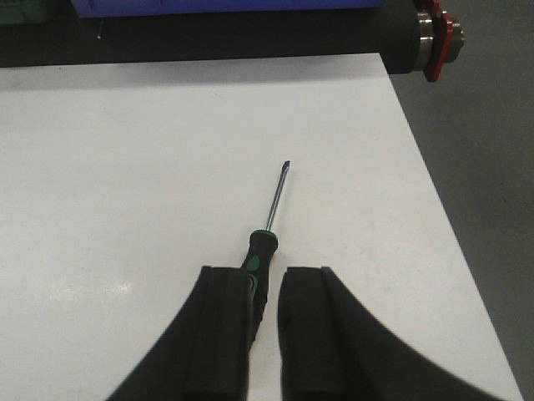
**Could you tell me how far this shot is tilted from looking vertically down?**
around 41 deg

